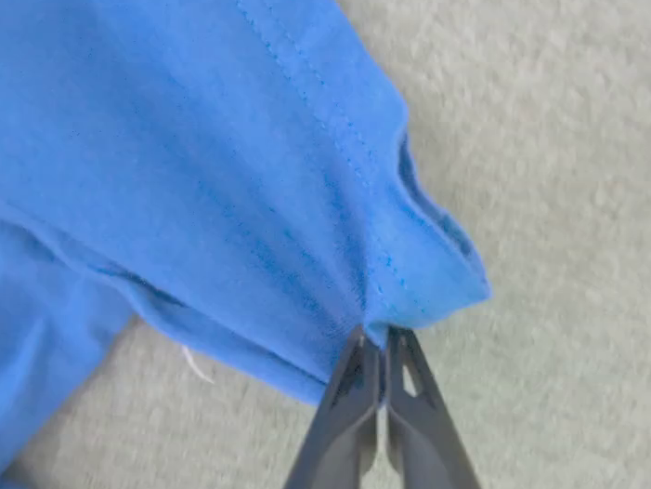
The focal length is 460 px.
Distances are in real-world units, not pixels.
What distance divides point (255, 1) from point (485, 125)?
6.2 cm

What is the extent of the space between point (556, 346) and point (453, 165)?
0.193 feet

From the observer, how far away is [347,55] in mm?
116

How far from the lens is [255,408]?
4.90 inches

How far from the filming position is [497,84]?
0.121 m

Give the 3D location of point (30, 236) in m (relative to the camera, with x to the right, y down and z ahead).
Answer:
(-0.069, -0.001, 0.117)

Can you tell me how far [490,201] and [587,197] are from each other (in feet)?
0.090

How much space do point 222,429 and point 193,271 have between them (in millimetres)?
46

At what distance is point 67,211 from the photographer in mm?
115

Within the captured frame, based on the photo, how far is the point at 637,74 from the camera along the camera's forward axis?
0.394 feet

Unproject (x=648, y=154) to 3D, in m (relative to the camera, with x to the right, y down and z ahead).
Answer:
(0.089, -0.025, 0.120)

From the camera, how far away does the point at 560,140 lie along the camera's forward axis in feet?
0.395

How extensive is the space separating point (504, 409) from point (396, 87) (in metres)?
0.093

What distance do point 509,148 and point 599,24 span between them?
4.0cm

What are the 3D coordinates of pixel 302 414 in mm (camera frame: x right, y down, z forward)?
(-7, 47, 124)

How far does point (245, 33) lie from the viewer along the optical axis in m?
0.115

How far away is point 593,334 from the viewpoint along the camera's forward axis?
0.121 meters

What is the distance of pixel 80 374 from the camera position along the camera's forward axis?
12.0cm
